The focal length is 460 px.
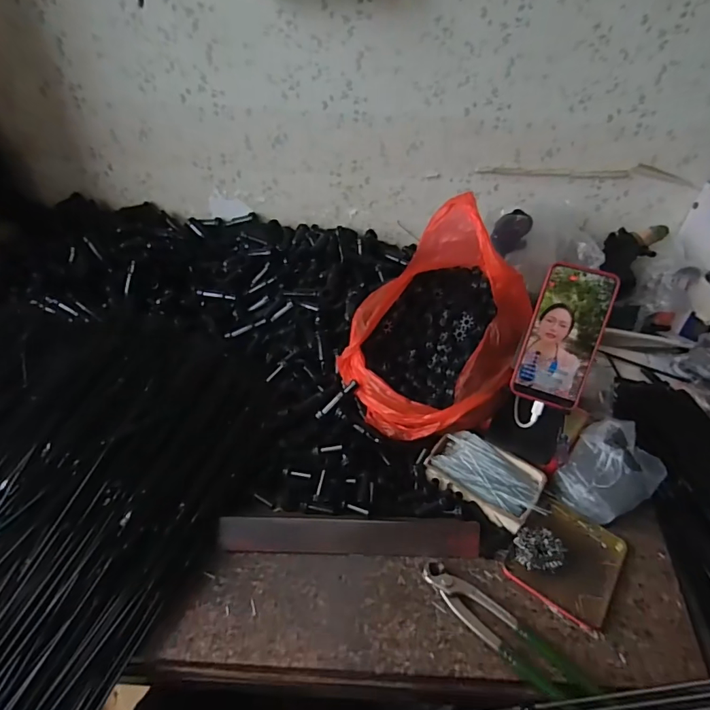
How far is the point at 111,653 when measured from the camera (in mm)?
397

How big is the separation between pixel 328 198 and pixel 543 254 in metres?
0.378

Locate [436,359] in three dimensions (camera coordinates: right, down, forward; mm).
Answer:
(107, 6, 601)

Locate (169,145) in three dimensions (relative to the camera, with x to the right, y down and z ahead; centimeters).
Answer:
(-31.0, -35.1, 76.4)

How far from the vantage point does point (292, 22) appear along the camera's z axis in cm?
65.3

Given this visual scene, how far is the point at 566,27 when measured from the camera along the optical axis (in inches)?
25.23

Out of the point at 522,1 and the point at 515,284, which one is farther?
the point at 522,1

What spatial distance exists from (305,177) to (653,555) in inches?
29.03

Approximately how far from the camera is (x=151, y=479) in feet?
1.602

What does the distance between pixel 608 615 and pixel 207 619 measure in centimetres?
39.4

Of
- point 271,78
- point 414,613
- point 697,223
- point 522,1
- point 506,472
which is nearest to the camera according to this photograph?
point 414,613

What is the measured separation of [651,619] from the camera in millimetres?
456

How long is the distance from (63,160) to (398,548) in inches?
32.54

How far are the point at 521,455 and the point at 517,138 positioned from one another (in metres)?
0.504

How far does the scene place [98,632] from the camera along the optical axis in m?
0.402

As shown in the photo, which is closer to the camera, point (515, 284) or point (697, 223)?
point (515, 284)

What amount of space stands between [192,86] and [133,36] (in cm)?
9.6

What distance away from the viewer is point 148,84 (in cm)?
70.5

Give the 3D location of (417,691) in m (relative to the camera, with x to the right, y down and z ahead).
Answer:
(0.059, 0.319, 0.431)

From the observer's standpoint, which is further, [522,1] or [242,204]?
[242,204]

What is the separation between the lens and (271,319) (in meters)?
0.695

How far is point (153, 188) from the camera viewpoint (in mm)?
806

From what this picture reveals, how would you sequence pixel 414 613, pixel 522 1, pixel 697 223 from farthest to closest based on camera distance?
1. pixel 697 223
2. pixel 522 1
3. pixel 414 613
